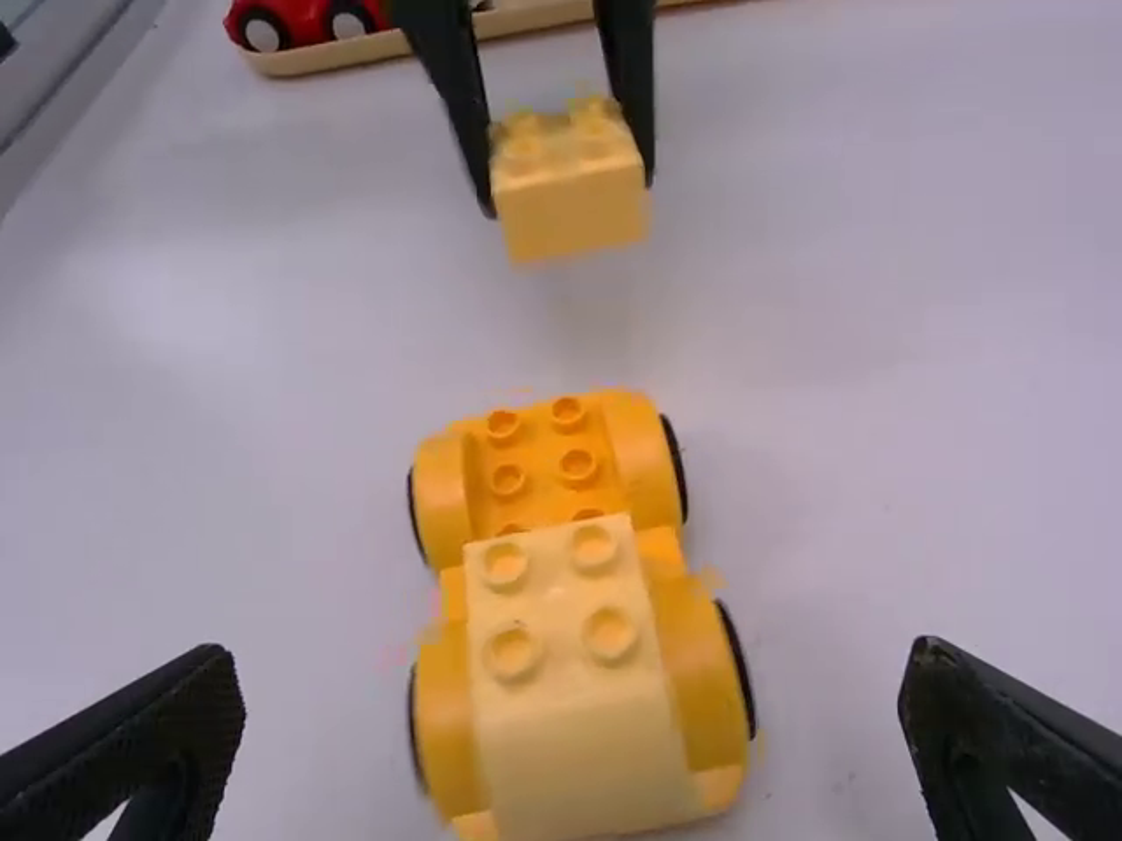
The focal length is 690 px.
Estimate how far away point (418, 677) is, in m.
0.119
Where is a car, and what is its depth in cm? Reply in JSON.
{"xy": [258, 25], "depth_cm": 34.6}
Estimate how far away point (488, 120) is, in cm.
15.8
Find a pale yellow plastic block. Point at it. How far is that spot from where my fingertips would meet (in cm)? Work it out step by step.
Where the fingertips would meet: pixel (568, 680), depth ≈ 9.5 cm
Pale yellow plastic block: pixel (579, 736), depth ≈ 10.8 cm
Ahead = object depth - fingertip depth = 10.8 - 9.5 = 1.3 cm
Right of the fingertips ≈ 0.2 cm
Down from the fingertips ≈ 1.4 cm
Distance = √(ahead² + right² + down²) = √(1.3² + 0.2² + 1.4²) = 1.9 cm
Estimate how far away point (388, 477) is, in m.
0.191
